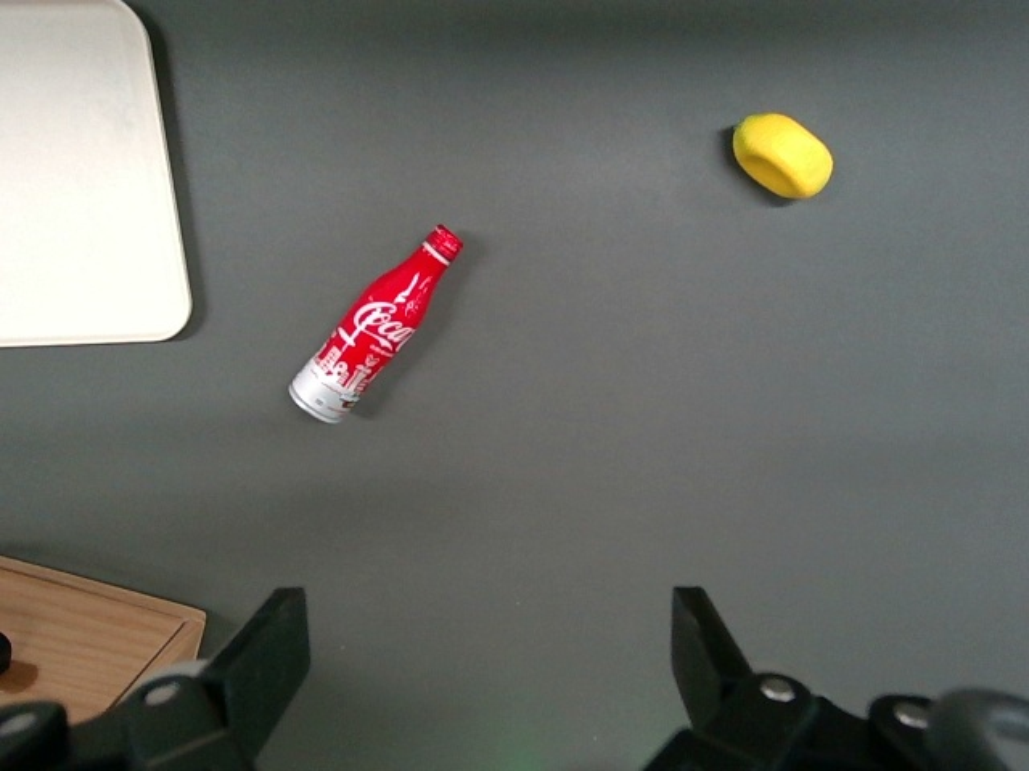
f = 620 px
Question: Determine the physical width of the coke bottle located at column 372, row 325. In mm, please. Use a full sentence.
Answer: The true width of the coke bottle located at column 372, row 325 is 51 millimetres.

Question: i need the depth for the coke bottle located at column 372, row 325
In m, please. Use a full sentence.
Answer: In camera coordinates, the coke bottle located at column 372, row 325 has a depth of 0.489 metres.

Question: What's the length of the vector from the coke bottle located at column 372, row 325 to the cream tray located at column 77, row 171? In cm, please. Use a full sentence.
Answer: The distance from the coke bottle located at column 372, row 325 to the cream tray located at column 77, row 171 is 27.5 centimetres.

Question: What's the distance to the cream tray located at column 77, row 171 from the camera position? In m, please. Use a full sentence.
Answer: The camera is separated from the cream tray located at column 77, row 171 by 0.499 metres.

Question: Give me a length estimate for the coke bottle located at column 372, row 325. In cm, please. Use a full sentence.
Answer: The longest measurement of the coke bottle located at column 372, row 325 is around 18.9 centimetres.

